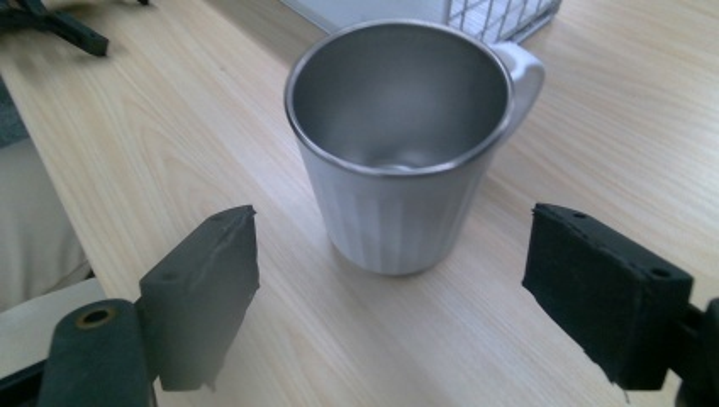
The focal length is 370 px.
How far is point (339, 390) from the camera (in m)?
0.177
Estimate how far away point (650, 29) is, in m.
0.303
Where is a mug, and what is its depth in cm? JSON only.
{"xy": [409, 144], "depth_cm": 21.6}
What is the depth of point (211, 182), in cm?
24.9
